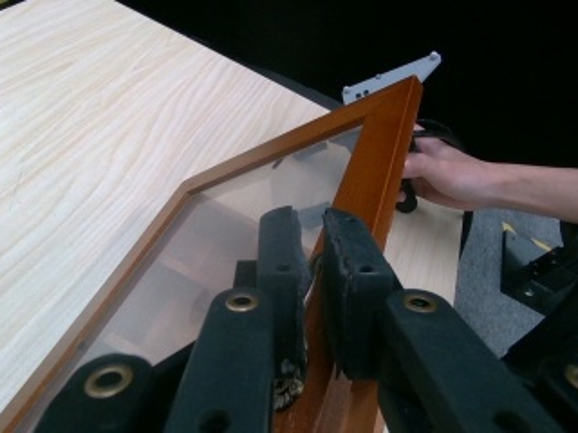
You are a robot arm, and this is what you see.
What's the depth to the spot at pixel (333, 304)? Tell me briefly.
From the lens, the spot at pixel (333, 304) is about 3.5 in away.
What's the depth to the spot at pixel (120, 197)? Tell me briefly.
From the lens, the spot at pixel (120, 197) is about 13.8 in away.
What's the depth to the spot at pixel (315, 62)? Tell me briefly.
From the lens, the spot at pixel (315, 62) is about 26.0 in away.
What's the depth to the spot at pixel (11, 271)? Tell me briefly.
From the lens, the spot at pixel (11, 271) is about 11.1 in away.
